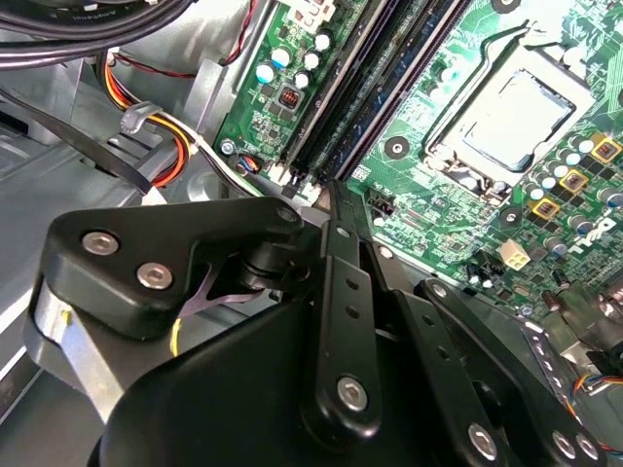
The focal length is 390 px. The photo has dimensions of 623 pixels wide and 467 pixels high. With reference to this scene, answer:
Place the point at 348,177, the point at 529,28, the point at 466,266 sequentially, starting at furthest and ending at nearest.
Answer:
the point at 466,266
the point at 348,177
the point at 529,28

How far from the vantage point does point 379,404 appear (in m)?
0.065

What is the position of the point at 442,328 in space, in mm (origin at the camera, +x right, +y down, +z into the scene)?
(33, 24, 95)

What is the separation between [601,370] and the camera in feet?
0.683

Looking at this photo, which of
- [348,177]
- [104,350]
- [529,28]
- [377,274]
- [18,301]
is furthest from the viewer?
[348,177]

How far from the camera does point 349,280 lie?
0.097 m

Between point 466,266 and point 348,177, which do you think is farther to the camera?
point 466,266

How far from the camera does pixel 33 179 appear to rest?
0.125 m

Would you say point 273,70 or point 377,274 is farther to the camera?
point 273,70

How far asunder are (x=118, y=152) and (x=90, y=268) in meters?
0.161

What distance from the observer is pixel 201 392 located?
0.060m

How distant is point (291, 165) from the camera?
0.603ft

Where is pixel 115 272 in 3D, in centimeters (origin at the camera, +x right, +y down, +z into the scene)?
(-3.6, 0.8, 7.1)

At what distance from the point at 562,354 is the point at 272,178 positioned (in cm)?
19.4

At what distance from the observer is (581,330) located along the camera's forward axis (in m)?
0.212

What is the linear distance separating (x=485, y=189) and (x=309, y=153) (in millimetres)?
92

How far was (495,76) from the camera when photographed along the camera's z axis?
0.548ft

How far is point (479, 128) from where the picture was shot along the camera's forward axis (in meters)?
0.179

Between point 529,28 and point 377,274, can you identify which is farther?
point 529,28

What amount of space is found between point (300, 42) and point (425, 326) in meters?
0.128

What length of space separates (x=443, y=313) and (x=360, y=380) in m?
0.056

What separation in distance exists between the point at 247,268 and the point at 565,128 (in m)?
0.160

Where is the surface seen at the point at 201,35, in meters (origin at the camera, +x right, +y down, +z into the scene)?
(-0.053, -0.094, 0.185)
